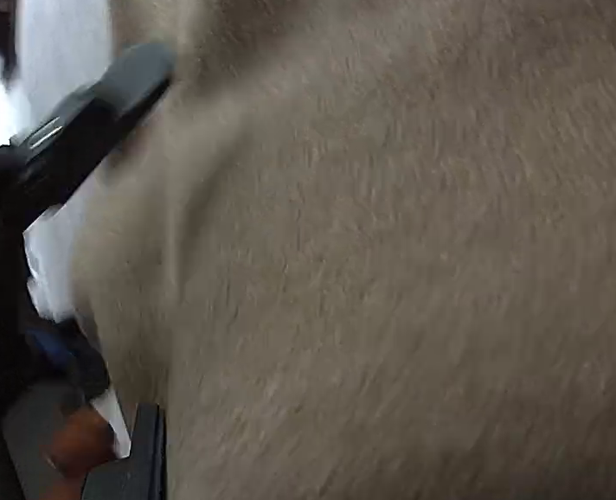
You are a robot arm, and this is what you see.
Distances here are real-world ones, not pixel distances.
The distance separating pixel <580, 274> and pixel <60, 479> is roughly 132 mm.
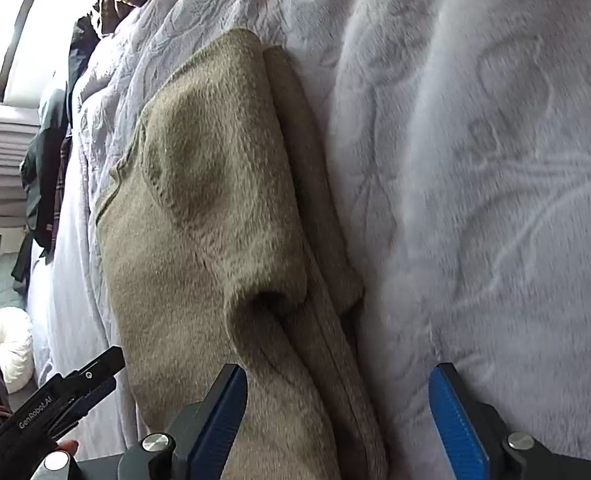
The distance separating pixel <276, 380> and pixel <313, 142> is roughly 108 mm.
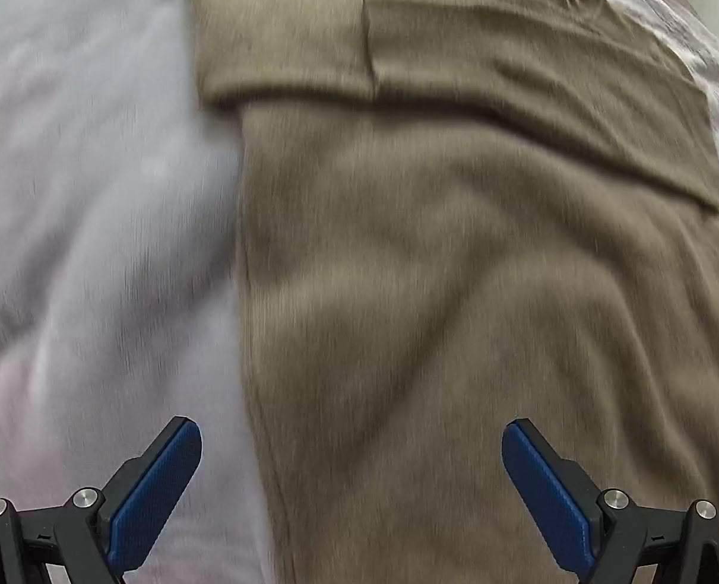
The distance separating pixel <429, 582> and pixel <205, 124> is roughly 236 mm.
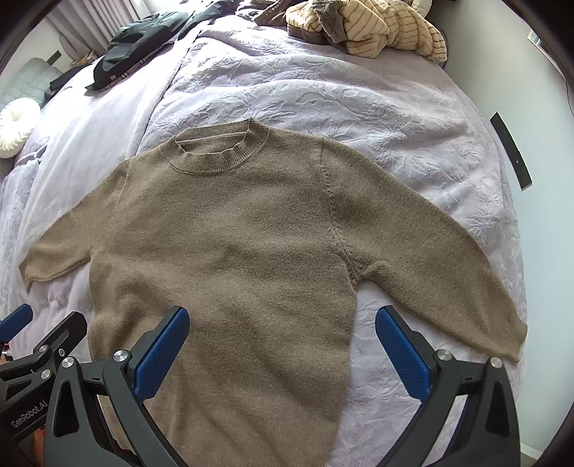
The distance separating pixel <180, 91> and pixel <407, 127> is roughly 461 mm.
